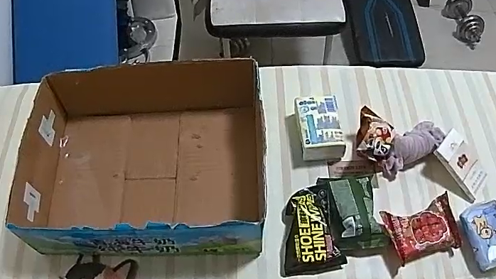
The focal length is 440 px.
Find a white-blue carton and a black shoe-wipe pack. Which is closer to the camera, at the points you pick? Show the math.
White-blue carton: at (317, 127), depth ≈ 61.1 cm
Black shoe-wipe pack: at (310, 244), depth ≈ 54.7 cm
Comparison: 54.7 < 61.1
Closer: black shoe-wipe pack
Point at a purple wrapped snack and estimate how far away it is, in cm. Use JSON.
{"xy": [401, 145], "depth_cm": 61.0}
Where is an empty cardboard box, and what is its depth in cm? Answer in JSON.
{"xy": [142, 162], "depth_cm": 61.6}
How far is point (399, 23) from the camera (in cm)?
162.5
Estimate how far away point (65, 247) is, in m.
0.507
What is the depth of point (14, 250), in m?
0.547
